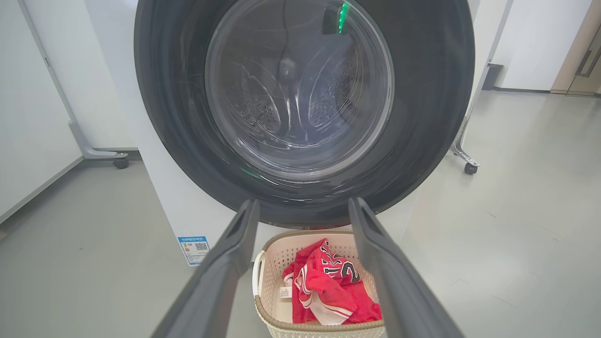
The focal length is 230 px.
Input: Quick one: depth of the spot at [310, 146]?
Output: about 458 mm
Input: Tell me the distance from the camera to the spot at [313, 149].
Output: about 458 mm
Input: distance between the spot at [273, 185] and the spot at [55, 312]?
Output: about 467 mm
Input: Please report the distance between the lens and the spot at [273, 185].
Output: about 455 mm
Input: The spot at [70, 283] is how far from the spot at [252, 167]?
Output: about 439 mm
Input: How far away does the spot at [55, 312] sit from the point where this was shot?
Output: about 389 mm
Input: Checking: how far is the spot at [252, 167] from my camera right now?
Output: about 448 mm
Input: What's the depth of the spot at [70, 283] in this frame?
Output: about 435 mm
